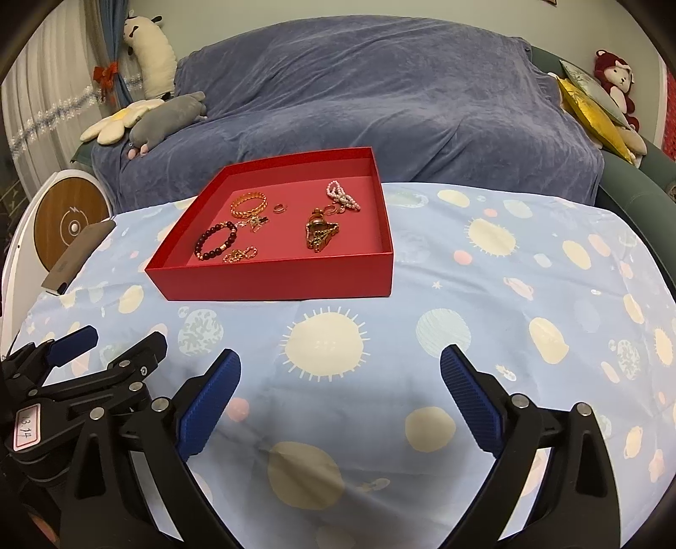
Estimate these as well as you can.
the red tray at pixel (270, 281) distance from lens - 21.3 cm
